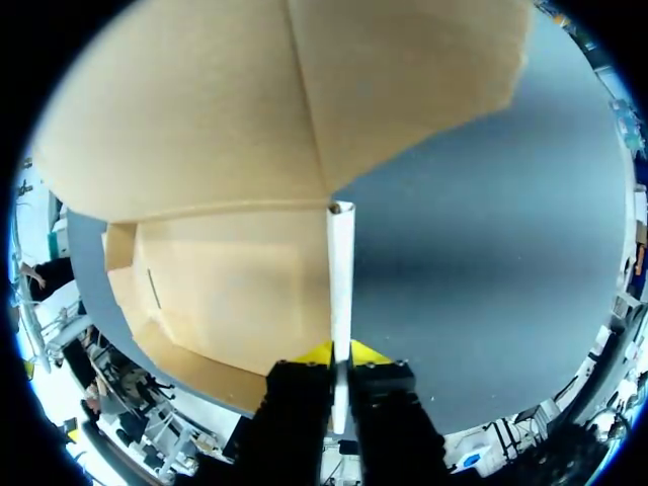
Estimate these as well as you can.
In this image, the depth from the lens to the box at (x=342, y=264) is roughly eight centimetres.
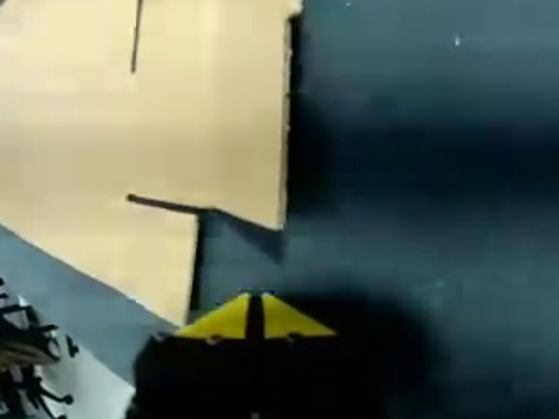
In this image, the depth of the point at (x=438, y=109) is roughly eight centimetres.
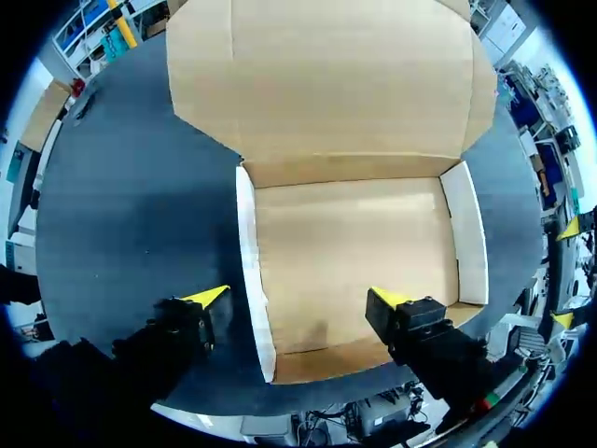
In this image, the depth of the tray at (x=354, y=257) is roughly fourteen centimetres.
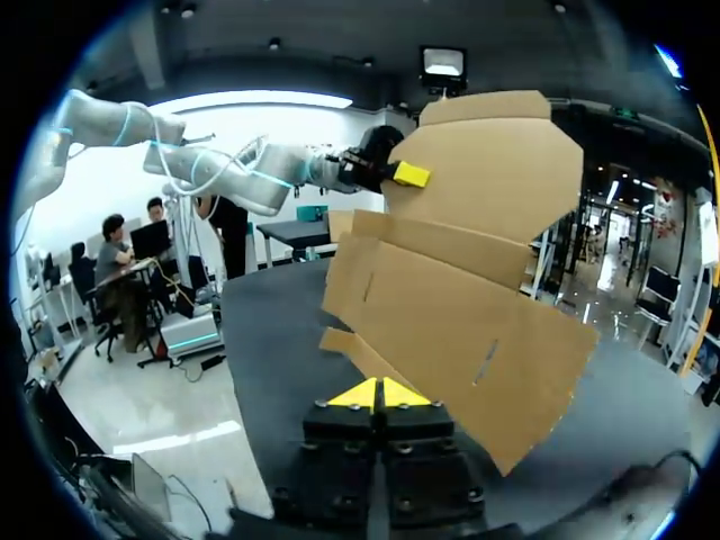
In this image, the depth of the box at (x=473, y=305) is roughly nineteen centimetres.
